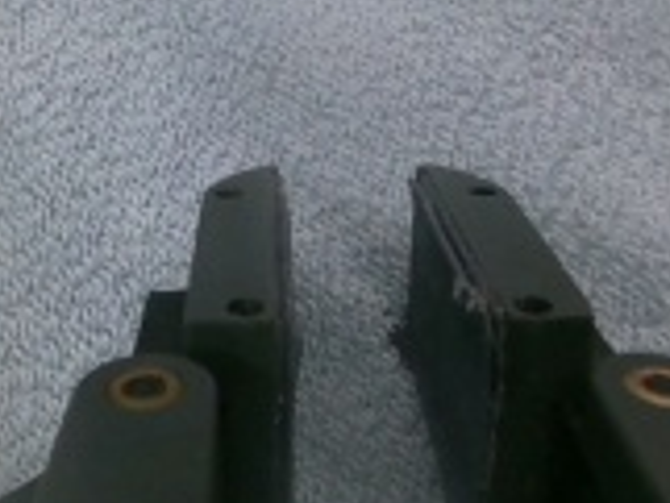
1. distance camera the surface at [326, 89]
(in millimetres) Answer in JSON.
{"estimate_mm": 145}
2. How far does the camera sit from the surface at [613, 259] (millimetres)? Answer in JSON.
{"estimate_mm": 118}
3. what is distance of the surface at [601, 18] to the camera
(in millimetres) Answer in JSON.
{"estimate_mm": 151}
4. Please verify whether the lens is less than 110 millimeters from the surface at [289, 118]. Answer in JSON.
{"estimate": false}
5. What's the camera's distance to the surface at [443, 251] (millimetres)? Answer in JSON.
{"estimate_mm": 90}
